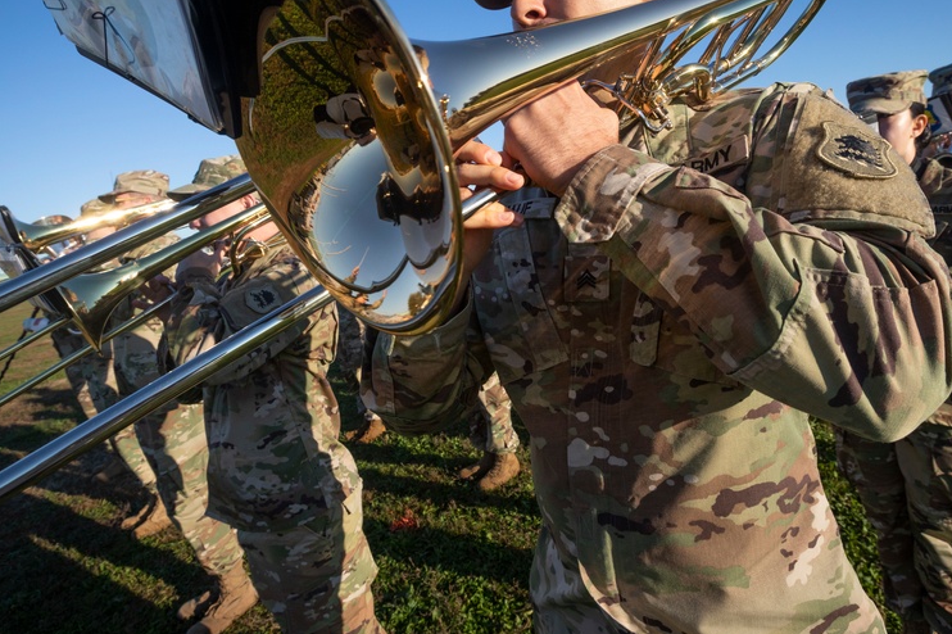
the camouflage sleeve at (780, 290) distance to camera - 48.9 centimeters
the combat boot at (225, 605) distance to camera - 156.3 centimeters
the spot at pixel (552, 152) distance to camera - 55.4 centimeters
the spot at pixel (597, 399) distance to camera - 65.7 centimeters
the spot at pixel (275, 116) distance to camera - 64.5 centimeters
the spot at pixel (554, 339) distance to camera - 67.2 centimeters
